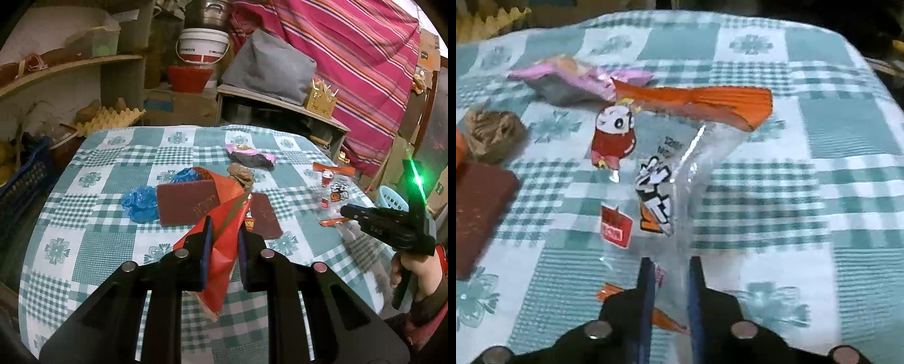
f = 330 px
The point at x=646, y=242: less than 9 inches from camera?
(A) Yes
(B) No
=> A
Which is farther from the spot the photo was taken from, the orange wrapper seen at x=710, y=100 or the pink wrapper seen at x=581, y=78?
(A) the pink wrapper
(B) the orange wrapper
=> A
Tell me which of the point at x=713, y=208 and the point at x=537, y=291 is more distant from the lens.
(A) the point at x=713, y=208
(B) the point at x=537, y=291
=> A
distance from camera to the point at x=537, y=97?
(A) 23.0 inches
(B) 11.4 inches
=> B
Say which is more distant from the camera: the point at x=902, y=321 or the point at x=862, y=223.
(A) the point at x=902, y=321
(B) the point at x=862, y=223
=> B
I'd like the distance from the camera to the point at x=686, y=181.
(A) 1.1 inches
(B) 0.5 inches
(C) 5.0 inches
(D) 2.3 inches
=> C
